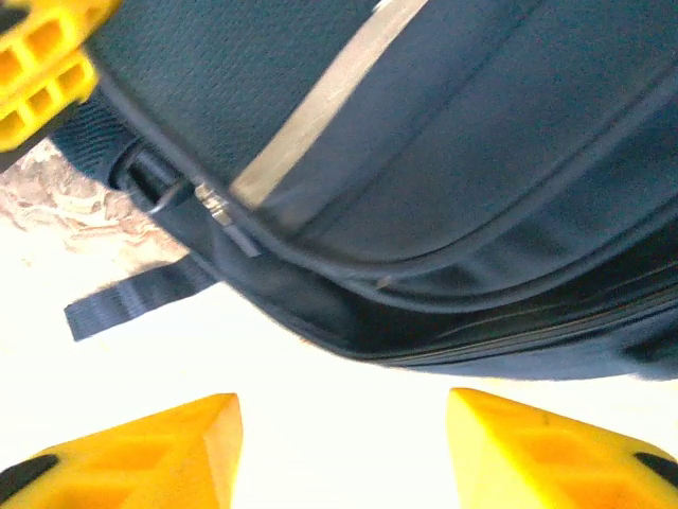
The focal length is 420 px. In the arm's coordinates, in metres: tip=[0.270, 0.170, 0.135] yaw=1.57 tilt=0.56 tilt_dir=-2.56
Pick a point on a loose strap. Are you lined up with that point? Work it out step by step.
Loose strap: pixel (127, 302)
Going straight down, the gripper lands at: (420, 329)
Gap right in the picture ≈ -0.183 m
Gap up in the picture ≈ 0.012 m
Picture right, in the arm's axes = (cos(yaw), sin(yaw)) = (cos(1.57), sin(1.57)) = (0.001, 1.000)
Picture up, in the arm's axes = (-sin(yaw), cos(yaw)) = (-1.000, 0.001)
Move = gap right × picture right + gap up × picture up = -0.183 × (0.001, 1.000) + 0.012 × (-1.000, 0.001) = (-0.012, -0.183) m
New position = tip + move = (0.270, 0.170) + (-0.012, -0.183) = (0.258, -0.013) m
Length of the move = √((-0.012)² + (-0.183)²) = 0.183 m
Lined up (within 0.02 m)? 0.183 ≥ 0.02, so no
